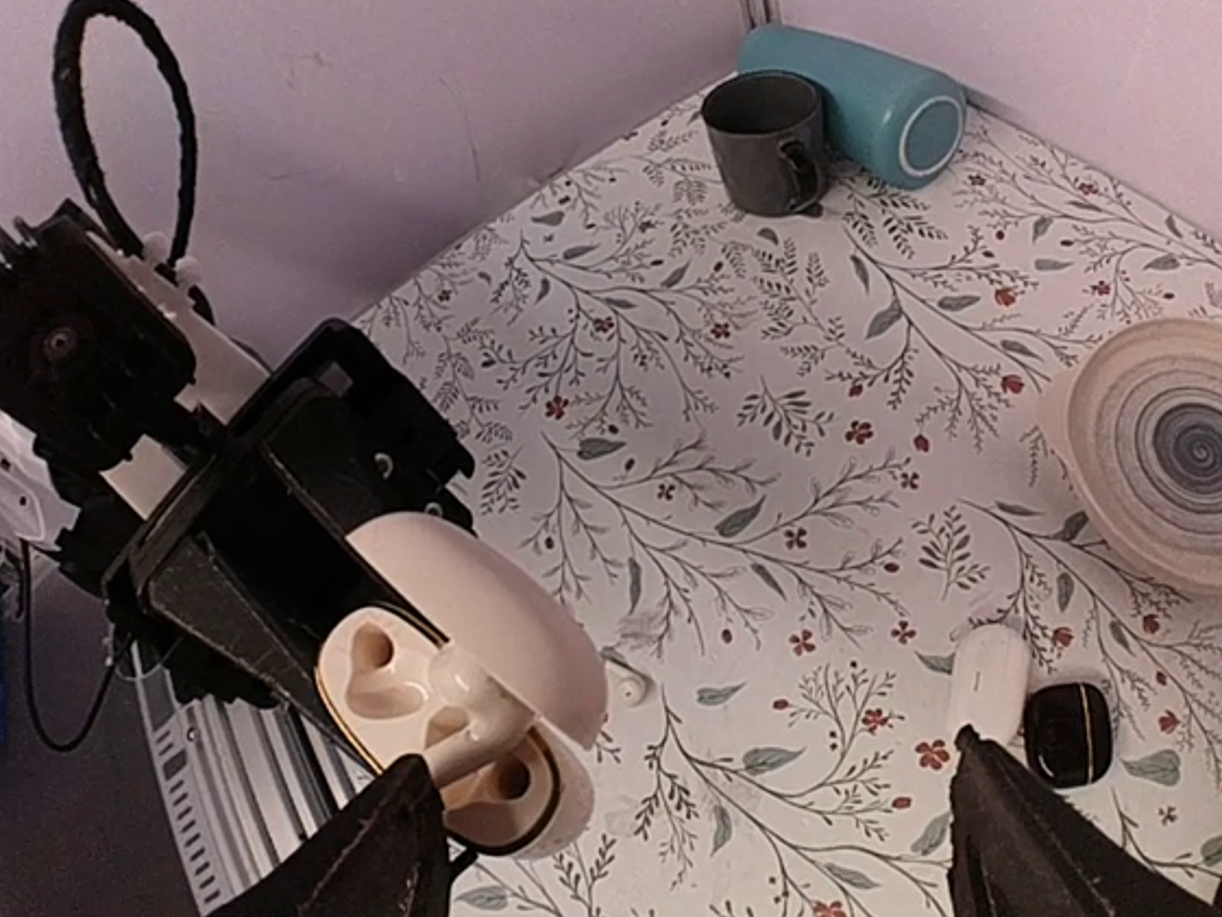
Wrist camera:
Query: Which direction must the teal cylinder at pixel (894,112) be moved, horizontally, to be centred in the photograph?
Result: left
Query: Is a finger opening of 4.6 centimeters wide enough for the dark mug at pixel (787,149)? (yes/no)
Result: no
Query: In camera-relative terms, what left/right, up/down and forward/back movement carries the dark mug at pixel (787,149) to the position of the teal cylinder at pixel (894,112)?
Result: right: 7.8 centimeters, up: 2.9 centimeters, back: 1.1 centimeters
